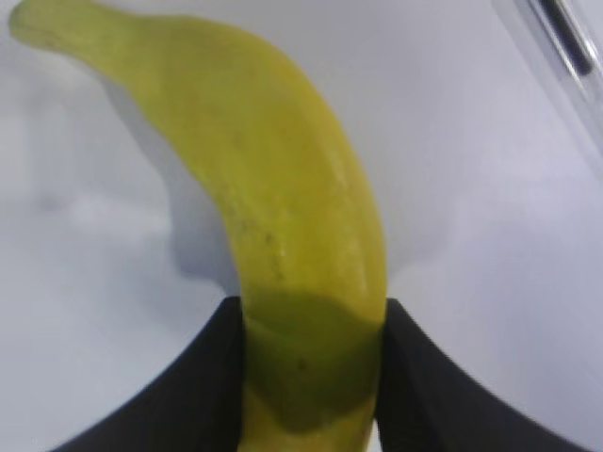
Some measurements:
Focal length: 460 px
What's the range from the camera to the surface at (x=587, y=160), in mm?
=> Looks like 135 millimetres.
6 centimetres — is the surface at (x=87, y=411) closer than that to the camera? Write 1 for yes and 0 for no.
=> 0
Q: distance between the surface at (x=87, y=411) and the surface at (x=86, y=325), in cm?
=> Around 2.7 centimetres, point to point.
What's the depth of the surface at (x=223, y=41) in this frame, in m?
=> Around 0.093 metres.
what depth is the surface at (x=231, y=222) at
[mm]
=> That's 98 millimetres.
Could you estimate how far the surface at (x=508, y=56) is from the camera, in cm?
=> It's 12.7 centimetres away.
